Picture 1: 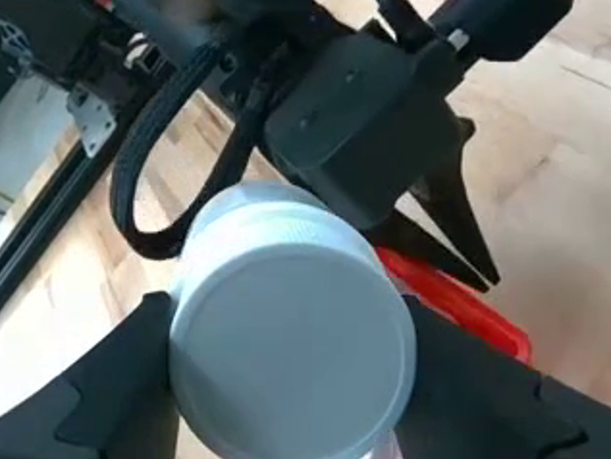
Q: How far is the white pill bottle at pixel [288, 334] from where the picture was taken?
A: Approx. 8.8cm
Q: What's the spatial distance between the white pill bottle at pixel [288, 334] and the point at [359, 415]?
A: Approx. 1.6cm
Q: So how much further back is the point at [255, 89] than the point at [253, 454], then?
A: Approx. 13.6cm
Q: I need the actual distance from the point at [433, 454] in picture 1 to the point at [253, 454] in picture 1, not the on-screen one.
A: Approx. 2.5cm
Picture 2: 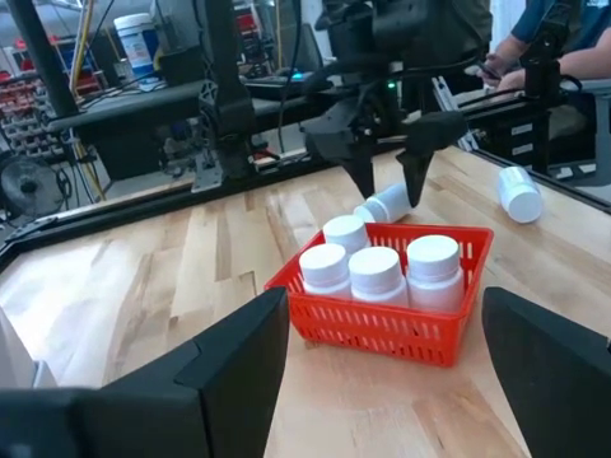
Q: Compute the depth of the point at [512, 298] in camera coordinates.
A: Approx. 9.1cm
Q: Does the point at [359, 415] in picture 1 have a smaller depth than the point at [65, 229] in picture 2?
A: Yes
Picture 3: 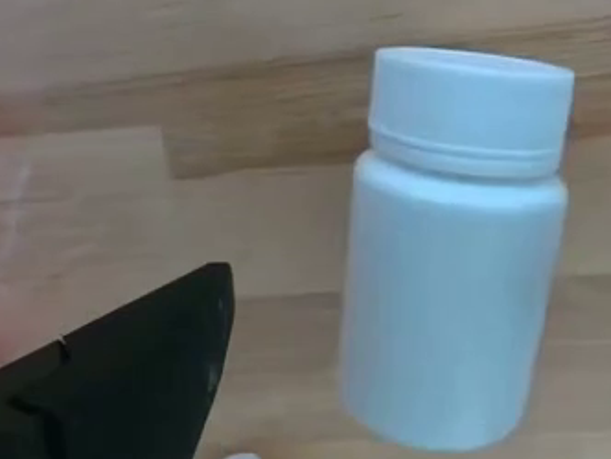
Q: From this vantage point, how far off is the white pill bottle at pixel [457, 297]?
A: Approx. 10.0cm
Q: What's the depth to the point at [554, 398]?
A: Approx. 14.5cm
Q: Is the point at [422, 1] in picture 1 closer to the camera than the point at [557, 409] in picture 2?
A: No
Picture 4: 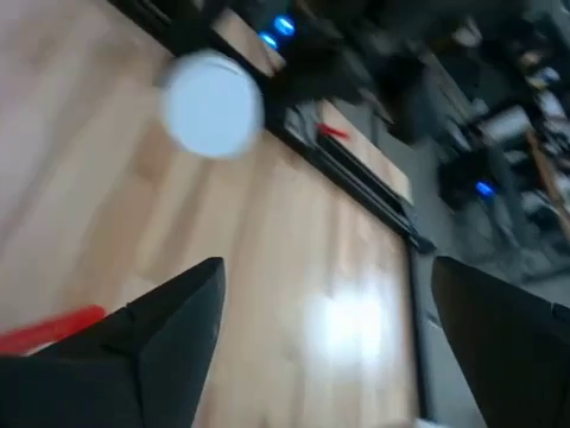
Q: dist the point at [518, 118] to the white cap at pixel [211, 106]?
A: Approx. 472.6cm
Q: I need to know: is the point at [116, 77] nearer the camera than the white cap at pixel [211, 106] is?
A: No
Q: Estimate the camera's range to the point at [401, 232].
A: Approx. 70.8cm
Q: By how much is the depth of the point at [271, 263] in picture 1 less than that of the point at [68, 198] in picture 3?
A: 6.3cm
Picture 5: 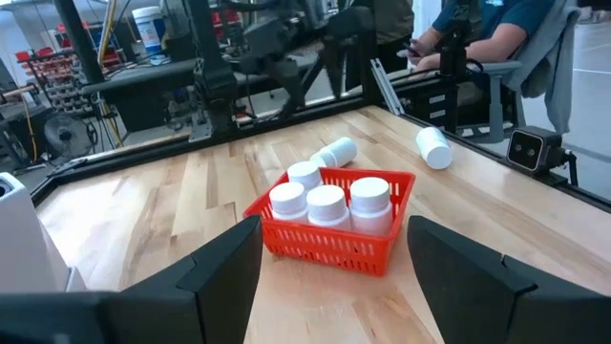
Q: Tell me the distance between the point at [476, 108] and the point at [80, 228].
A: Approx. 155.3cm
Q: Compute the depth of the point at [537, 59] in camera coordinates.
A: Approx. 130.7cm
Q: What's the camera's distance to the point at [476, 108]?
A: Approx. 144.8cm
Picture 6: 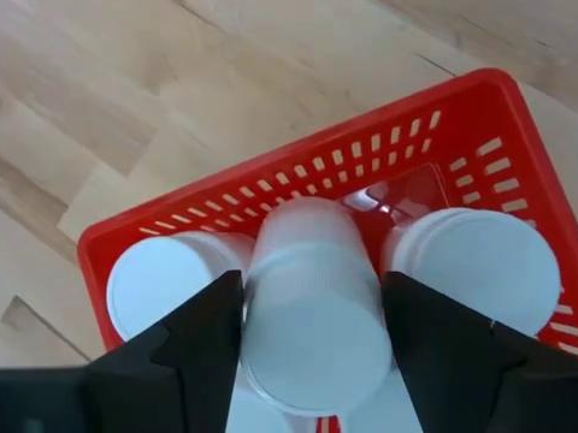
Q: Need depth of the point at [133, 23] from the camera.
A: Approx. 19.9cm
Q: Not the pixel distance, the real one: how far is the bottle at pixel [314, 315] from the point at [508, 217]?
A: Approx. 5.7cm
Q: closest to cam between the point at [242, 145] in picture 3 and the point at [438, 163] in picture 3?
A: The point at [438, 163] in picture 3
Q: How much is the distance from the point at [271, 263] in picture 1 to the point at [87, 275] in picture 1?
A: Approx. 56.3cm
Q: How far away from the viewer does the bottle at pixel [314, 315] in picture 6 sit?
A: Approx. 8.6cm
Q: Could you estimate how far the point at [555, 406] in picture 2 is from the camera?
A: Approx. 7.0cm
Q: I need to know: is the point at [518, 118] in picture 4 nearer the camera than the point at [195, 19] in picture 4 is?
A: No
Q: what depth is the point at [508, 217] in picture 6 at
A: Approx. 10.1cm
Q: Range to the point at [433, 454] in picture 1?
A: Approx. 8.8cm
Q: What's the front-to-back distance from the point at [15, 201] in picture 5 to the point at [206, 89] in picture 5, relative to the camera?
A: Approx. 41.2cm
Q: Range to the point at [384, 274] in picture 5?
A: Approx. 28.4cm
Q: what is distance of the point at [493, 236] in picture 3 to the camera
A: Approx. 9.6cm
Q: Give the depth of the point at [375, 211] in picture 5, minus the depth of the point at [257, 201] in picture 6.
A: 13.2cm
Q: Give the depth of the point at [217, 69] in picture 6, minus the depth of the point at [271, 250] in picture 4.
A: -27.5cm
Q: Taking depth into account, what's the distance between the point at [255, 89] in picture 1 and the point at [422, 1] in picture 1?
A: Approx. 26.8cm
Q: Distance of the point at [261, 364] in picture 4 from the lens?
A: Approx. 39.0cm
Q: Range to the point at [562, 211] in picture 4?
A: Approx. 297.7cm
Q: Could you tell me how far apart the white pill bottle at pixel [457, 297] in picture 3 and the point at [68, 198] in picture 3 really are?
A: Approx. 9.6cm
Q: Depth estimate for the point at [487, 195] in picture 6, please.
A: Approx. 14.3cm
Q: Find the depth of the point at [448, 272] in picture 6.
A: Approx. 10.3cm
